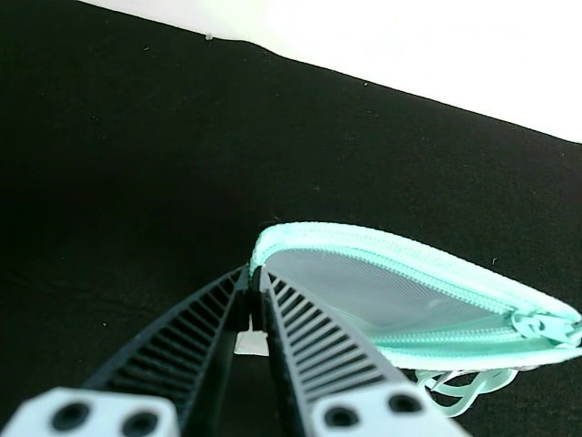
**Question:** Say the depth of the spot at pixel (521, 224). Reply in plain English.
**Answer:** Seen from the camera, the spot at pixel (521, 224) lies at a depth of 347mm.

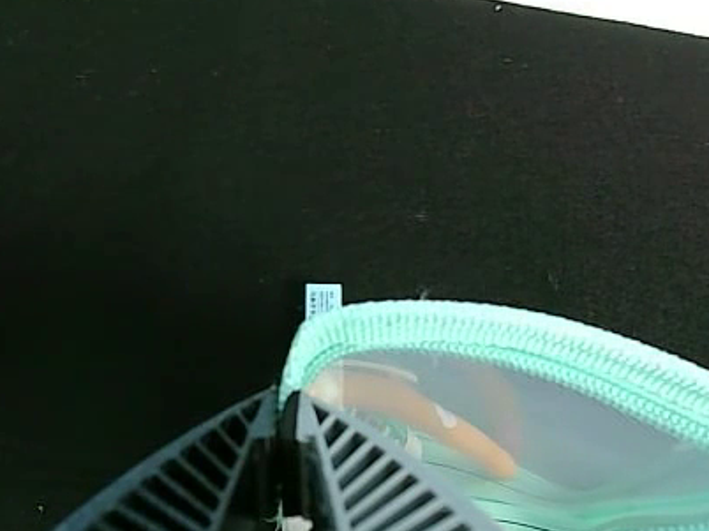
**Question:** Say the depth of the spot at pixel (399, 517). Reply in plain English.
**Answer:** Seen from the camera, the spot at pixel (399, 517) lies at a depth of 99mm.

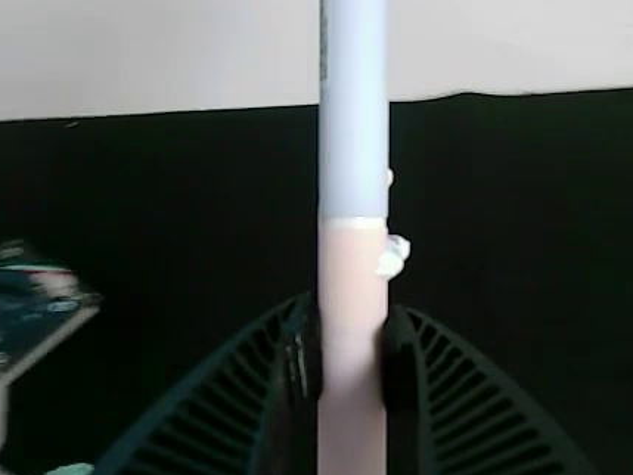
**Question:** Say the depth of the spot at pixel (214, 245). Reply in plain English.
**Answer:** Seen from the camera, the spot at pixel (214, 245) lies at a depth of 453mm.

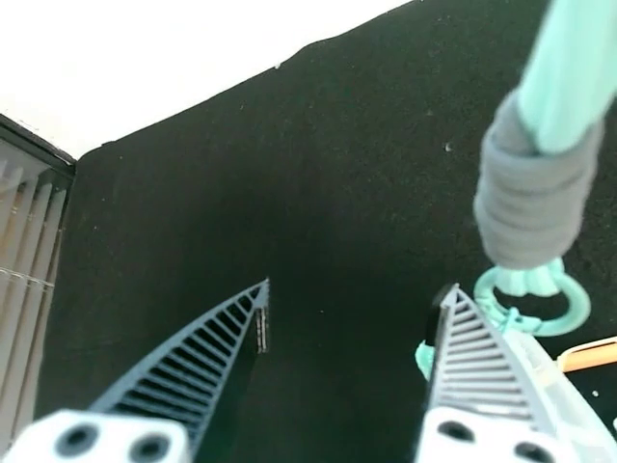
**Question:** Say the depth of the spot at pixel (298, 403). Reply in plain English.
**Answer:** Seen from the camera, the spot at pixel (298, 403) lies at a depth of 356mm.

